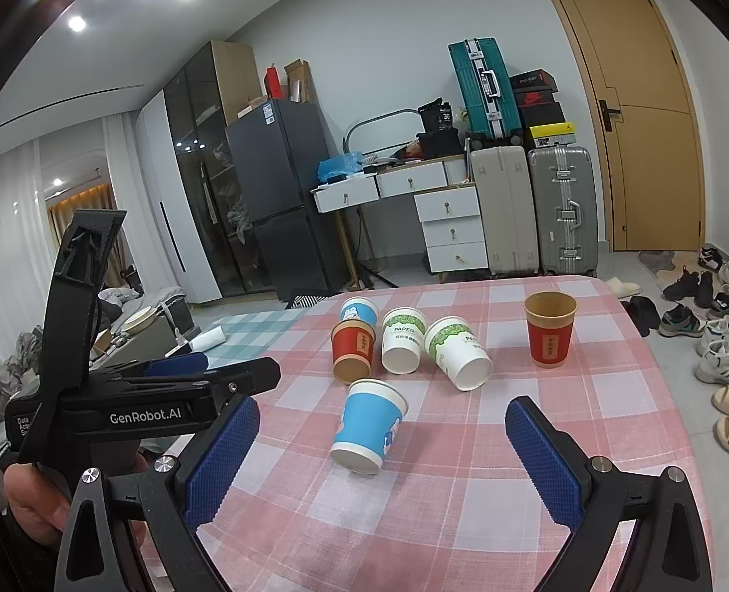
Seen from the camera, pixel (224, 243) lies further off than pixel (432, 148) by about 1.3 metres.
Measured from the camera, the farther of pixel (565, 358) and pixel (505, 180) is pixel (505, 180).
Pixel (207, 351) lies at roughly 1.0 metres from the camera.
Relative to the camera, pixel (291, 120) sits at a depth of 2.0 metres.
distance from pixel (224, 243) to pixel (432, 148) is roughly 2.3 metres
